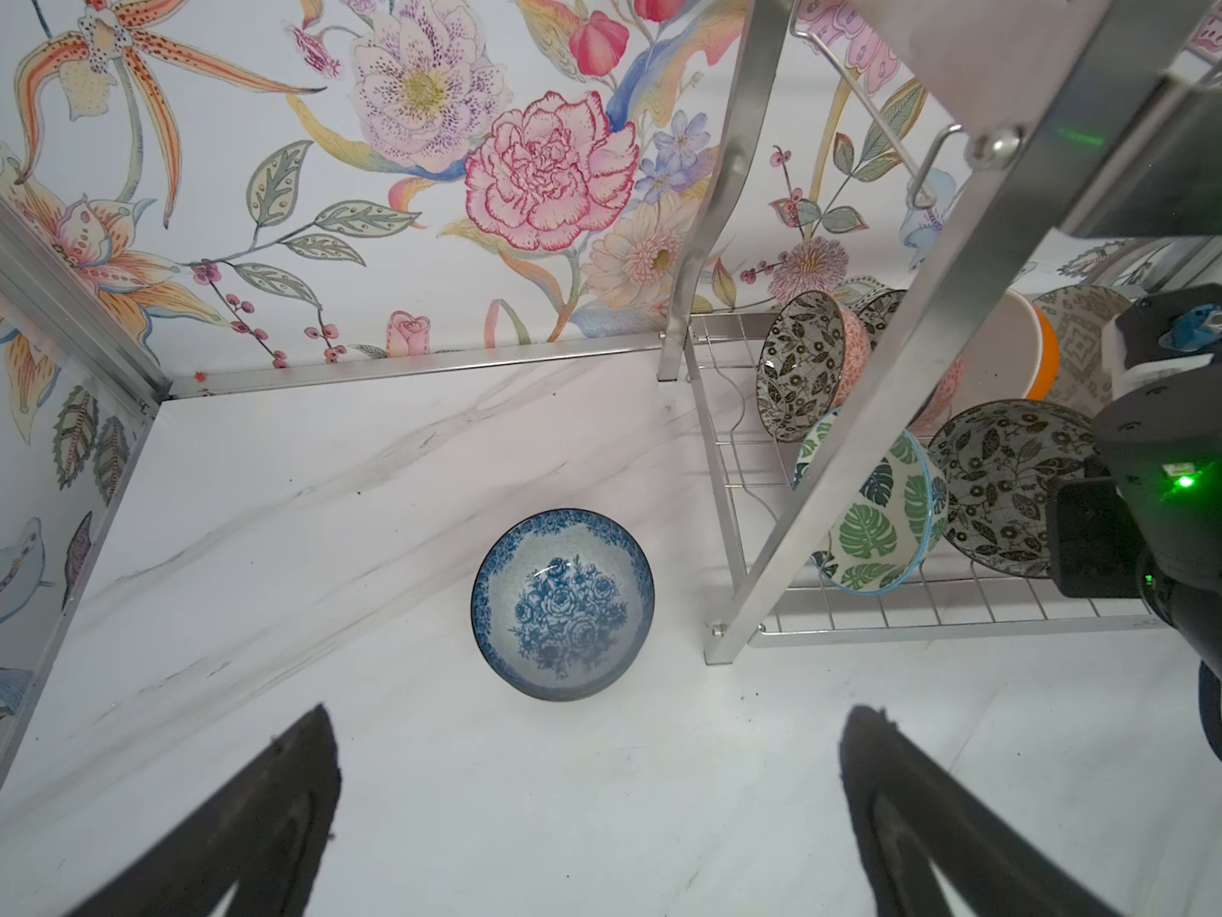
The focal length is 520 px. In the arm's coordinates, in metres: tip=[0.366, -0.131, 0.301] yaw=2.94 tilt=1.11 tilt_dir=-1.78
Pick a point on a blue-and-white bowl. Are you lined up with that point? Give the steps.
Blue-and-white bowl: pixel (562, 604)
Spot straight below the gripper: (585, 821)
Gap right in the picture: about -0.017 m
Gap up in the picture: about 0.120 m
Picture right, in the arm's axes = (cos(yaw), sin(yaw)) = (cos(2.94), sin(2.94)) = (-0.980, 0.200)
Picture up, in the arm's axes = (-sin(yaw), cos(yaw)) = (-0.200, -0.980)
Move = gap right * picture right + gap up * picture up = -0.017 * (-0.980, 0.200) + 0.120 * (-0.200, -0.980) = (-0.007, -0.121) m
New position = tip + move = (0.366, -0.131) + (-0.007, -0.121) = (0.359, -0.252) m
Distance to move = sqrt((-0.007)^2 + (-0.121)^2) = 0.121 m
Lined up (within 0.02 m)? 0.121 >= 0.02, so no
